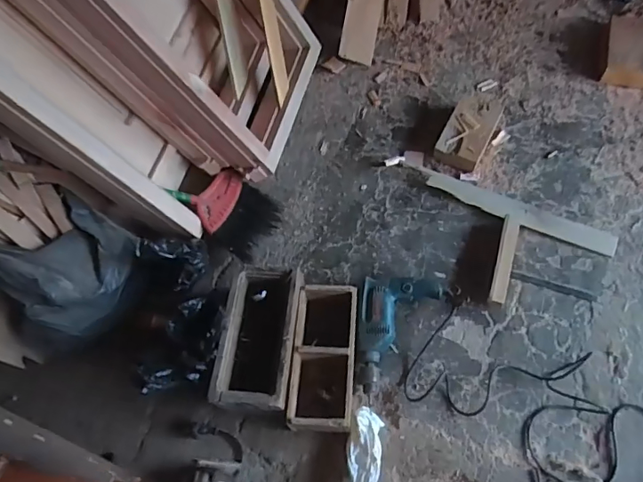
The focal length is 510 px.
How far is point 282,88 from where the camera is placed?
4.657 feet

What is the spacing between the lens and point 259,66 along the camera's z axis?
4.877ft

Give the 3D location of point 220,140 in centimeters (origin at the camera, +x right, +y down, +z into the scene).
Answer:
(-26.5, -26.4, 134.0)

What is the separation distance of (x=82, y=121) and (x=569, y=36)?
1469 millimetres

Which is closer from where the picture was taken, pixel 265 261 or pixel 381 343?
pixel 381 343

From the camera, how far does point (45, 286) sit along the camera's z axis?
105.8 cm

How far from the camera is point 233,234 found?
129.7 centimetres

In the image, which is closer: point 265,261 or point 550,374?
point 550,374

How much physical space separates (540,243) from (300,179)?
2.082 feet

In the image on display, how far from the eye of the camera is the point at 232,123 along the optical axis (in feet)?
4.058

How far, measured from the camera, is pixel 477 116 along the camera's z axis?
4.440ft

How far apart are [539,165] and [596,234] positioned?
232 mm

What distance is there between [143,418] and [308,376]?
0.372 metres

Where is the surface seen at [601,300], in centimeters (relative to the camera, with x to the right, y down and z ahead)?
(64.6, 13.6, 117.0)

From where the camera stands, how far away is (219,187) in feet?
4.452

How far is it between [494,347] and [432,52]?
0.917 m

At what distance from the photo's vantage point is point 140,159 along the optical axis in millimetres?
1316

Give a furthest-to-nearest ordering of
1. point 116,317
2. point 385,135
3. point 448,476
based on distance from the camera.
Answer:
point 385,135 > point 116,317 > point 448,476

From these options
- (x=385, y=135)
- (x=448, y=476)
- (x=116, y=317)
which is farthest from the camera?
(x=385, y=135)

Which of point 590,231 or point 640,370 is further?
point 590,231

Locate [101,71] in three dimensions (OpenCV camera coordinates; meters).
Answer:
(-0.519, -0.401, 1.215)

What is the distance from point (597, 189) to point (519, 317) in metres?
0.420

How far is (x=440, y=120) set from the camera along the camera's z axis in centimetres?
135.9
